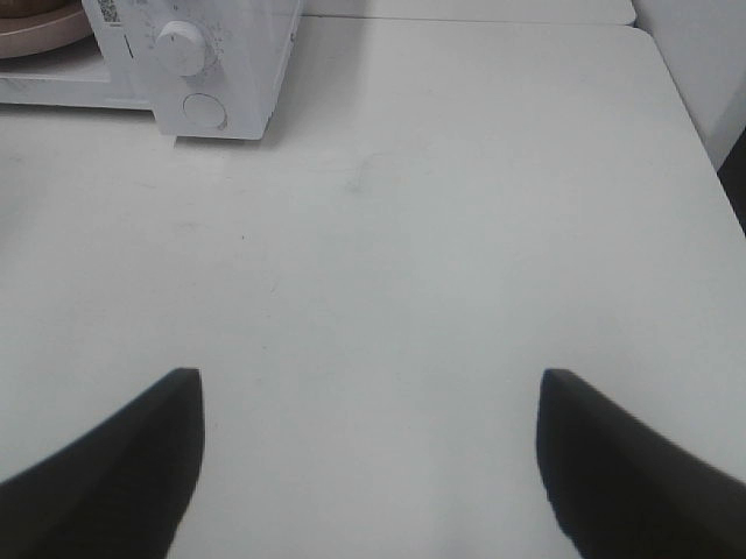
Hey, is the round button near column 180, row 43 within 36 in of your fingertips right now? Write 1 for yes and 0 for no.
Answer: 1
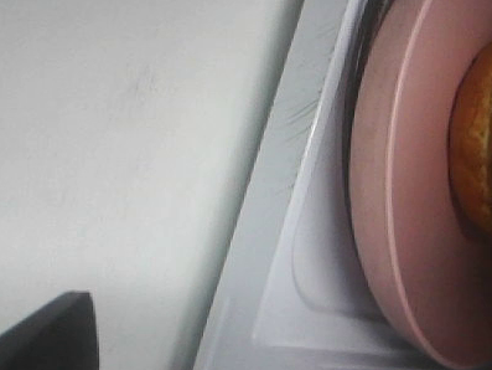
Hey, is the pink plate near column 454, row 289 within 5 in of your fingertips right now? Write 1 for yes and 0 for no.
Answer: 0
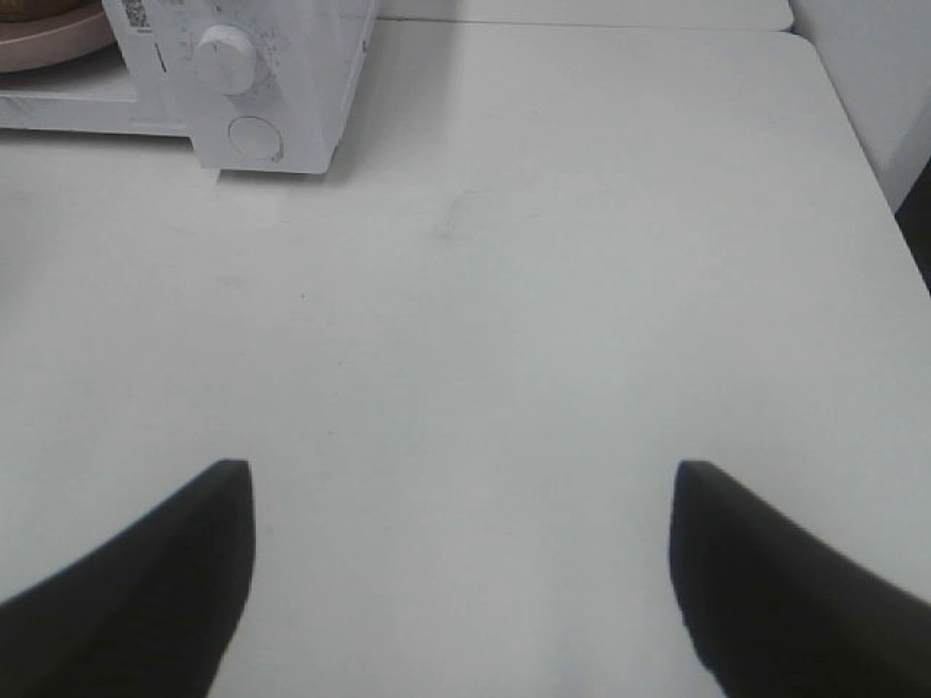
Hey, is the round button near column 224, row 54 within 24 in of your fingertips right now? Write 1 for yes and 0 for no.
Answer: 1
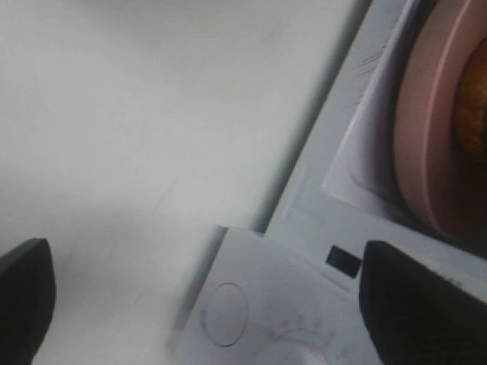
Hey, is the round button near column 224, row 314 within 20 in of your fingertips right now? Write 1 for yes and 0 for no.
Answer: 1
